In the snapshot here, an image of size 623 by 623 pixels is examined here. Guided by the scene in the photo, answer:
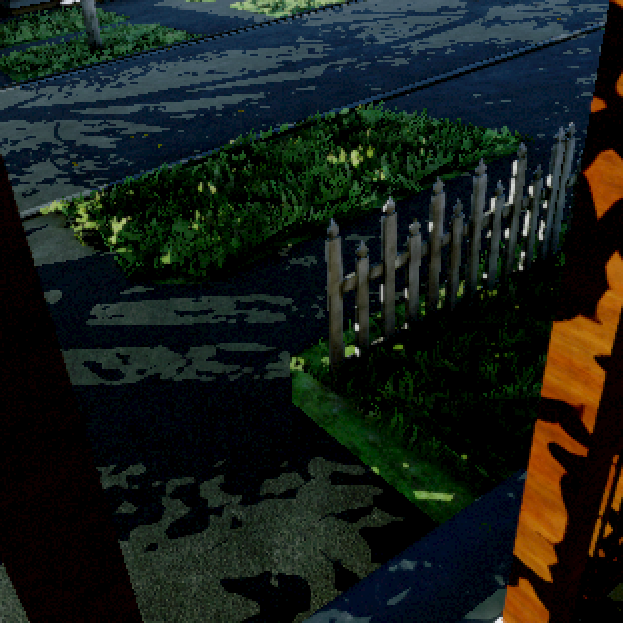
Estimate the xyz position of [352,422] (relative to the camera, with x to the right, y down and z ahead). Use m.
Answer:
(0.20, 0.62, 3.81)

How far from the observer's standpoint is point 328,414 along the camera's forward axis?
12.7 ft

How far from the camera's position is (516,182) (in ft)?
14.2

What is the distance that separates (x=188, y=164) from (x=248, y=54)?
6021 mm

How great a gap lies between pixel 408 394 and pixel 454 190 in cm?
302

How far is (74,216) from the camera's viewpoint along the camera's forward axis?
21.9 ft

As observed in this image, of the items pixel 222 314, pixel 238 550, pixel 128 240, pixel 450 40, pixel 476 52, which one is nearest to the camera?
pixel 238 550

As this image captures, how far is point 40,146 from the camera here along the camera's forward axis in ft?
28.8

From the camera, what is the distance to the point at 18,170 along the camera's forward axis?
8007 millimetres

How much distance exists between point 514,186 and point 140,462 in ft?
9.54

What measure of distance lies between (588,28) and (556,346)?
1214 cm

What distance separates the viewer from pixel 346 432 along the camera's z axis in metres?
3.75

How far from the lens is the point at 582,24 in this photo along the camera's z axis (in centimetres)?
1232

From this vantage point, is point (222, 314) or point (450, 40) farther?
point (450, 40)

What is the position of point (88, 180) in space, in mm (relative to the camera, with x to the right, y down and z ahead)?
(-2816, -1657, 7582)

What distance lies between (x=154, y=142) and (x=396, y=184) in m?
3.74

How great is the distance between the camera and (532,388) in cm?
400

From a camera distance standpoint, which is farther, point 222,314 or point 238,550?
point 222,314

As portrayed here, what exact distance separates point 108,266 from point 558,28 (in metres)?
10.2

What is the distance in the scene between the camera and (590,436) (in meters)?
1.60

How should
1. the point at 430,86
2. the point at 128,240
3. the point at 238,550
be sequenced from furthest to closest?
1. the point at 430,86
2. the point at 128,240
3. the point at 238,550

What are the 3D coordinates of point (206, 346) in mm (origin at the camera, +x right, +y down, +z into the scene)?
(-766, 234, 4477)

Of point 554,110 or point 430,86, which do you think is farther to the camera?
point 430,86
